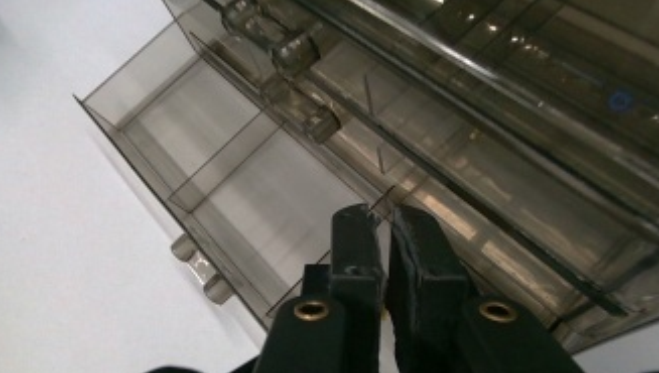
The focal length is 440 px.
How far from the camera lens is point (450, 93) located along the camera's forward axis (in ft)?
0.28

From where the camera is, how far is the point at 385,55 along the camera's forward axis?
95mm

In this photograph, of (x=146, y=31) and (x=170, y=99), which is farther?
(x=146, y=31)

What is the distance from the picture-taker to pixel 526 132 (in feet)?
0.26

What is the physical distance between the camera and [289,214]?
0.20 metres

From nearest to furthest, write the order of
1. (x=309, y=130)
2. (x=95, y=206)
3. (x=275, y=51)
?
(x=275, y=51)
(x=309, y=130)
(x=95, y=206)

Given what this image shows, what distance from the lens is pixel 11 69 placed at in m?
0.29

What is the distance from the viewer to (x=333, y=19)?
10.3 cm

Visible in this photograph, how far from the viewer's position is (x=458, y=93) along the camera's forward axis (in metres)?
0.09

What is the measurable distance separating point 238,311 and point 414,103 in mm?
123

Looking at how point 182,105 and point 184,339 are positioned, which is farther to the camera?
point 182,105

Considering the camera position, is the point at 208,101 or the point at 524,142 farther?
the point at 208,101

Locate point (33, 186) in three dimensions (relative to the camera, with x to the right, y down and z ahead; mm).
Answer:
(-162, 0, 241)

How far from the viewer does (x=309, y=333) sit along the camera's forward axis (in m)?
0.06

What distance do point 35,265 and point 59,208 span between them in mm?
31

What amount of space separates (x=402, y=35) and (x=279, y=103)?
0.240 ft

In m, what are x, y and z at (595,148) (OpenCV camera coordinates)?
(0.046, -0.007, 0.074)

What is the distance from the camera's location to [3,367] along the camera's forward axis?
195 millimetres

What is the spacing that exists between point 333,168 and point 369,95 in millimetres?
87

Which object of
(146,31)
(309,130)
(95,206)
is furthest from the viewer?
(146,31)

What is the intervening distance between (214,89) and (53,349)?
5.81 inches

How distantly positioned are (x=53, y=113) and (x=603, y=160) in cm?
28.6

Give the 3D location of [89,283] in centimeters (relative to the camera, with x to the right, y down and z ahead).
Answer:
(-11.3, 4.6, 20.5)
